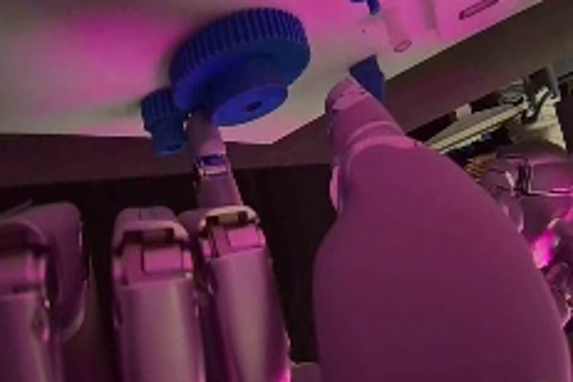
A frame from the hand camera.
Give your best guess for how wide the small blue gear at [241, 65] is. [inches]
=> 2.1 inches
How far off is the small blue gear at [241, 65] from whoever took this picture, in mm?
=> 122 millimetres
